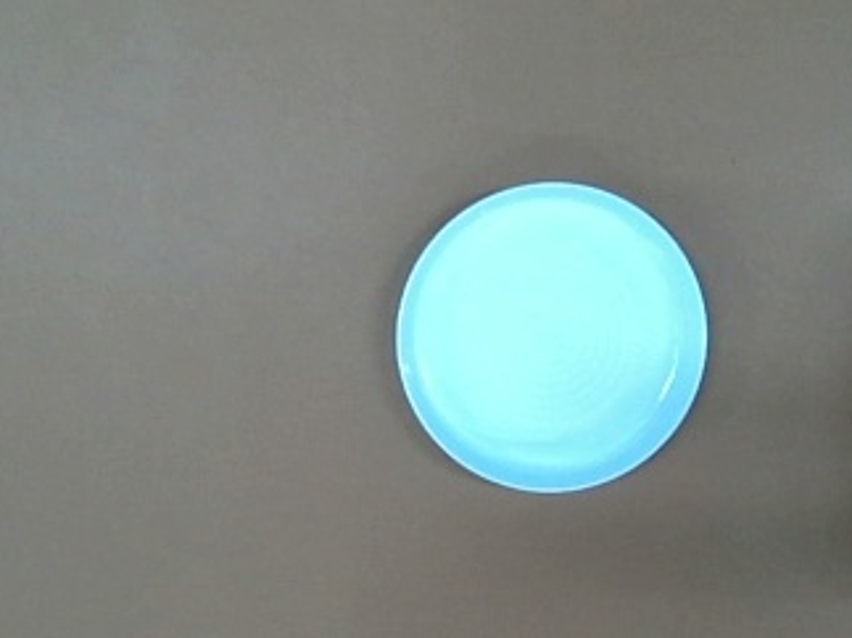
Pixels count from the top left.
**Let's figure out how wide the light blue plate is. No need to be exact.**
19 cm

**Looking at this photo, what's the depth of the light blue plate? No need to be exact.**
63 cm

